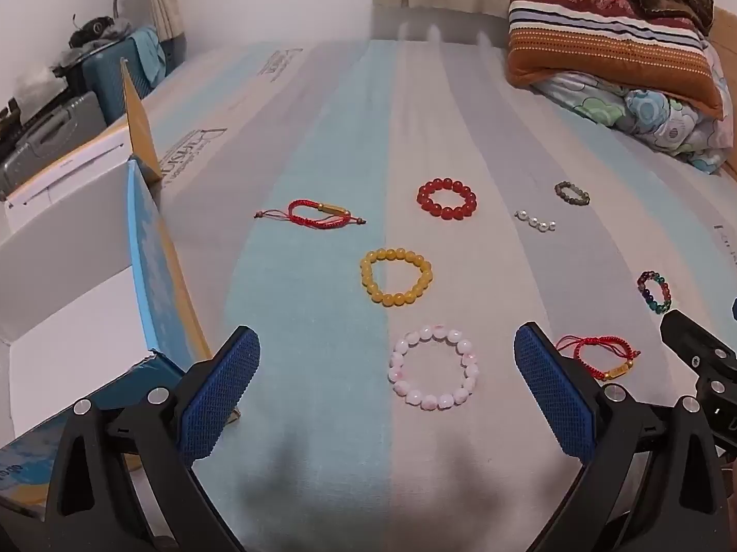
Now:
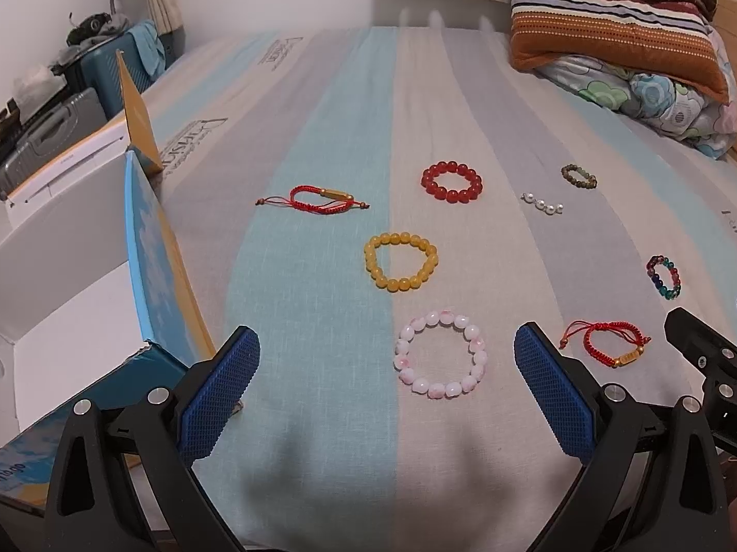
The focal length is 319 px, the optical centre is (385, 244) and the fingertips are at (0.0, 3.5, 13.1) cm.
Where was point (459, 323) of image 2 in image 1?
[452, 337]
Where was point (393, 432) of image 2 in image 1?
[387, 441]
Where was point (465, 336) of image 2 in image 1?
[458, 350]
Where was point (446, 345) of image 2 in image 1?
[439, 359]
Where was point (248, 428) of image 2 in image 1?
[245, 436]
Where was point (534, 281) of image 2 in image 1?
[525, 297]
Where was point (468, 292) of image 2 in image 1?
[461, 308]
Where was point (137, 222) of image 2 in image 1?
[139, 231]
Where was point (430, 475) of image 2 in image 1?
[423, 484]
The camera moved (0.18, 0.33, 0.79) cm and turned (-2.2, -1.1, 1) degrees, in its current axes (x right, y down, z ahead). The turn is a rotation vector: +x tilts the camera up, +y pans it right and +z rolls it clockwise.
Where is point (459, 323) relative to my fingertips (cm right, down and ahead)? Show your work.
In image 1: (452, 337)
Lens distortion: small
With the camera's turn undone = (452, 337) rotated by (2.2, 1.1, -1) degrees = (459, 323)
Disparity in x = 459 - 459 = 0 px, too small to triangulate
Estimated depth ≈ 24.1 cm
Right of the camera ≈ 5.8 cm
Down from the camera ≈ 6.2 cm
From the fingertips = (right, down, depth) - fingertips = (5.8, 6.2, 24.1) - (0.0, 3.5, 13.1) = (5.8, 2.7, 11.0) cm
Between the fingers? no
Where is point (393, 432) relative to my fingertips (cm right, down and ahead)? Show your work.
In image 1: (387, 441)
Lens distortion: too large to triangulate
Estimated depth ≈ 19.3 cm
Right of the camera ≈ 0.5 cm
Down from the camera ≈ 13.0 cm
From the fingertips = (right, down, depth) - fingertips = (0.5, 13.0, 19.3) - (0.0, 3.5, 13.1) = (0.5, 9.5, 6.2) cm
Between the fingers? no
